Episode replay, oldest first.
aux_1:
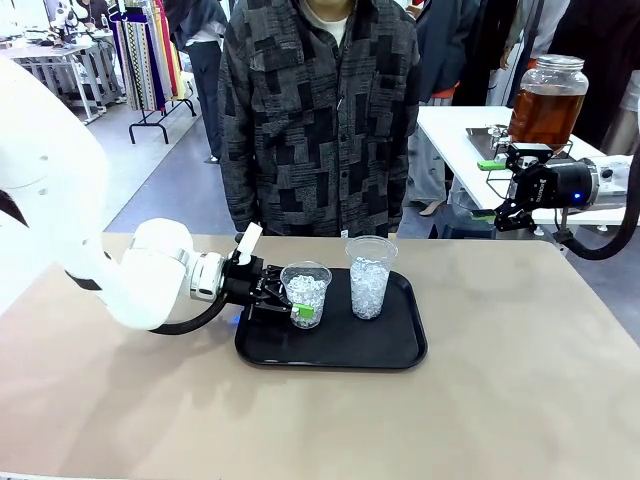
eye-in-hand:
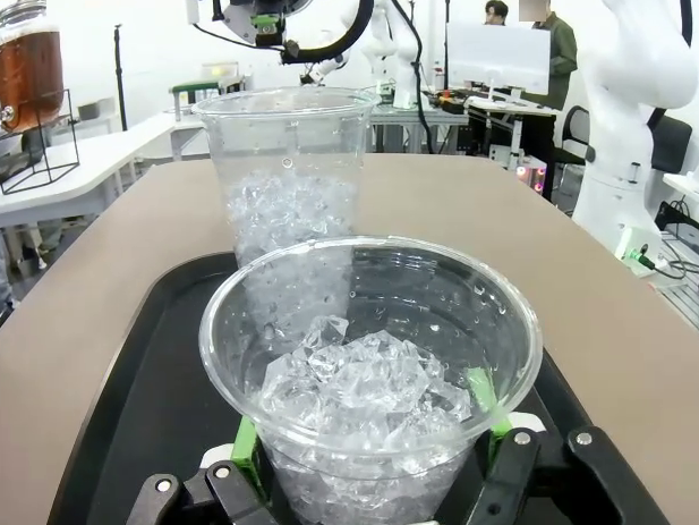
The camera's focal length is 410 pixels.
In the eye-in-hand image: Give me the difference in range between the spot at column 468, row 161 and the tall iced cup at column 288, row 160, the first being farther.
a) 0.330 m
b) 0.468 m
b
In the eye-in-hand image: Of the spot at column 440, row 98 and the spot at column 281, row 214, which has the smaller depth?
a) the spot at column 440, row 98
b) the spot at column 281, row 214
b
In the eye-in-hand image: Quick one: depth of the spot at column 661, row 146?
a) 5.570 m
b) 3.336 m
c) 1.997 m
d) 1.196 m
c
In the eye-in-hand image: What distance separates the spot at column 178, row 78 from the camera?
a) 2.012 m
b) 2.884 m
b
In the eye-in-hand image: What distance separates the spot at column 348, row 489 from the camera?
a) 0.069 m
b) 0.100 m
b
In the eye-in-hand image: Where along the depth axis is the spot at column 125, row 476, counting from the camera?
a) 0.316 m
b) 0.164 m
b
